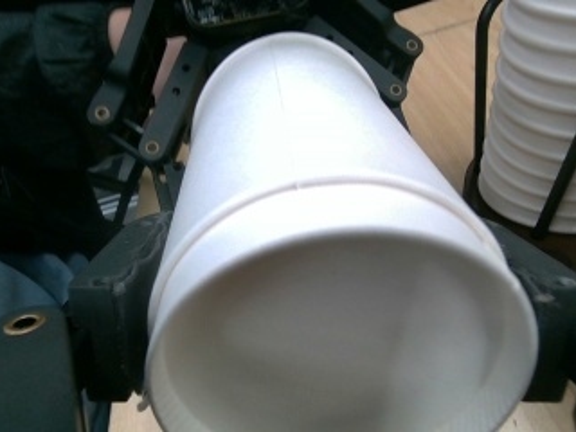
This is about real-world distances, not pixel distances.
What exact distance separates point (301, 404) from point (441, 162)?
281 mm

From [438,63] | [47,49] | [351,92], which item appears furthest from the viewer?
[438,63]

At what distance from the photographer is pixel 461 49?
1.353 feet

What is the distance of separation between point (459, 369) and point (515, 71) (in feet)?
0.582

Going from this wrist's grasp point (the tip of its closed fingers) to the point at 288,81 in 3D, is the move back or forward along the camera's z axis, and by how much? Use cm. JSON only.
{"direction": "back", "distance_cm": 2.5}

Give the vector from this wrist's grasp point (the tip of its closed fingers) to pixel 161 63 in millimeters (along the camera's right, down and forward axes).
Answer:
(-59, -70, 50)

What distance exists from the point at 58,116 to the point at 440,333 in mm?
297

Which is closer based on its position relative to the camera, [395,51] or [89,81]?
[395,51]

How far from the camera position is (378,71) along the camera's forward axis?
15.6 cm

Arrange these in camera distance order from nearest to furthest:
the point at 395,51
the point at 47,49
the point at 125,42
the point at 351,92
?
1. the point at 351,92
2. the point at 125,42
3. the point at 395,51
4. the point at 47,49

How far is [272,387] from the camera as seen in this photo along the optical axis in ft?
0.231

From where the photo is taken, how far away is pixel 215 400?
0.071 metres

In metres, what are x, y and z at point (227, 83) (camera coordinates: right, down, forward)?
(-0.016, -0.034, 0.100)

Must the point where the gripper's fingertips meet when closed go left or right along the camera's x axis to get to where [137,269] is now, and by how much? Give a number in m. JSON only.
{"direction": "left", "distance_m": 0.033}

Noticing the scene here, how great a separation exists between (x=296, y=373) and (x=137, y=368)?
29mm

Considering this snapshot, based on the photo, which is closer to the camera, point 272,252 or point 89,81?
point 272,252

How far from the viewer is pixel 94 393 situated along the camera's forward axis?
0.069 meters

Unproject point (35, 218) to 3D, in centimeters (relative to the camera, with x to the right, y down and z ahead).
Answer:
(-21.1, 0.2, 31.9)

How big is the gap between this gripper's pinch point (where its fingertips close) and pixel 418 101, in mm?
306

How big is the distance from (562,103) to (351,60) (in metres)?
0.120

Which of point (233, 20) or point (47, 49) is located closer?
point (233, 20)

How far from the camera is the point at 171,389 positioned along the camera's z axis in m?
0.067

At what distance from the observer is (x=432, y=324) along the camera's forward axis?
0.215ft

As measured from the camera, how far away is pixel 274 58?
0.102 m

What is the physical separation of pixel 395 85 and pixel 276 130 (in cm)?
10.2

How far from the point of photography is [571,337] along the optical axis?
0.069 m

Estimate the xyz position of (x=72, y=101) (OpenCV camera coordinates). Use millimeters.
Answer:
(-145, -77, 259)
